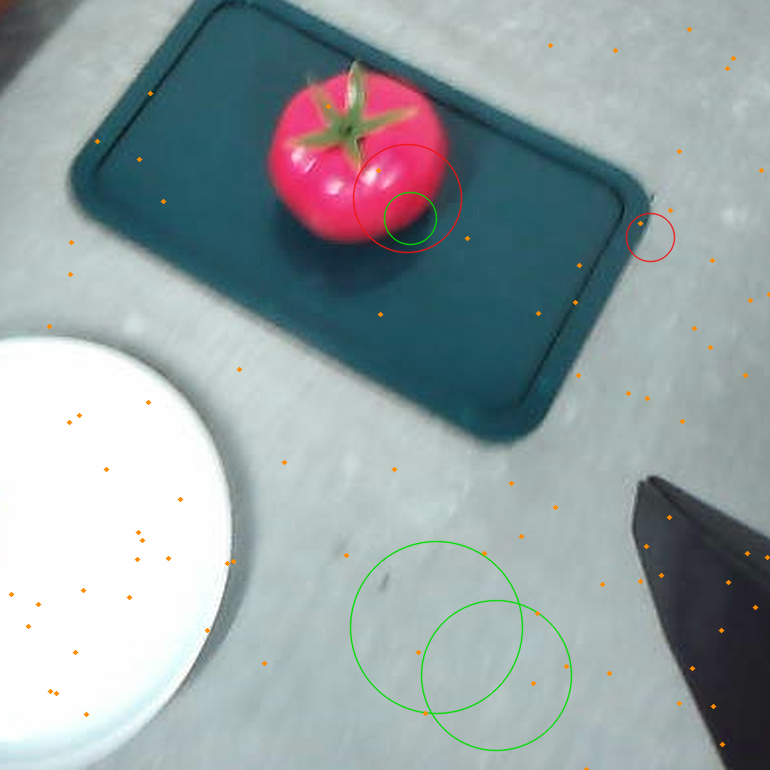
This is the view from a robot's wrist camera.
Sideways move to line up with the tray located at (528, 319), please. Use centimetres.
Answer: right 10.7 centimeters
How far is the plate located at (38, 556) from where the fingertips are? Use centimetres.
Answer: 31.1 centimeters
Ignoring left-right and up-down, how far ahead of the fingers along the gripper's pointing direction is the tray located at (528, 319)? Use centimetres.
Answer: 29.1 centimeters
